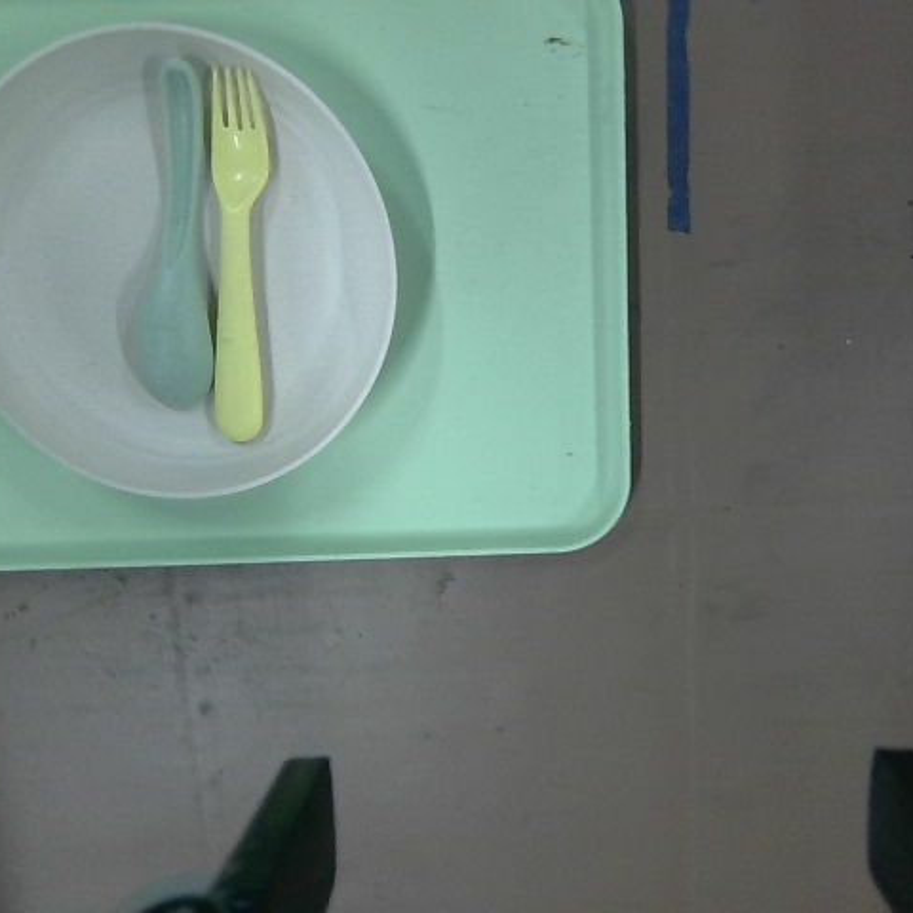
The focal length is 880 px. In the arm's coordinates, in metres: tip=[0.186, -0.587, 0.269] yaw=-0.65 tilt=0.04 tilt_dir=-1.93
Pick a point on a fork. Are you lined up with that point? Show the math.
Fork: pixel (236, 109)
Spot straight below the gripper: (554, 503)
Offset right in the picture ≈ -0.133 m
Offset up in the picture ≈ 0.179 m
Picture right, in the arm's axes = (cos(yaw), sin(yaw)) = (cos(-0.65), sin(-0.65)) = (0.796, -0.605)
Picture up, in the arm's axes = (-sin(yaw), cos(yaw)) = (0.605, 0.796)
Move = offset right × picture right + offset up × picture up = -0.133 × (0.796, -0.605) + 0.179 × (0.605, 0.796) = (0.002, 0.223) m
Target = tip + move = (0.186, -0.587) + (0.002, 0.223) = (0.188, -0.364) m
Distance to move = √(0.002² + 0.223²) = 0.223 m
Lined up (within 0.02 m)? 0.223 ≥ 0.02, so no
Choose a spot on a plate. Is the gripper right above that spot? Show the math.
Plate: pixel (46, 208)
Spot straight below the gripper: (554, 503)
Offset right in the picture ≈ -0.224 m
Offset up in the picture ≈ 0.140 m
Picture right, in the arm's axes = (cos(yaw), sin(yaw)) = (cos(-0.65), sin(-0.65)) = (0.796, -0.605)
Picture up, in the arm's axes = (-sin(yaw), cos(yaw)) = (0.605, 0.796)
Move = offset right × picture right + offset up × picture up = -0.224 × (0.796, -0.605) + 0.140 × (0.605, 0.796) = (-0.094, 0.247) m
Target = tip + move = (0.186, -0.587) + (-0.094, 0.247) = (0.092, -0.340) m
Distance to move = √((-0.094)² + 0.247²) = 0.264 m
Lined up (within 0.02 m)? 0.264 ≥ 0.02, so no
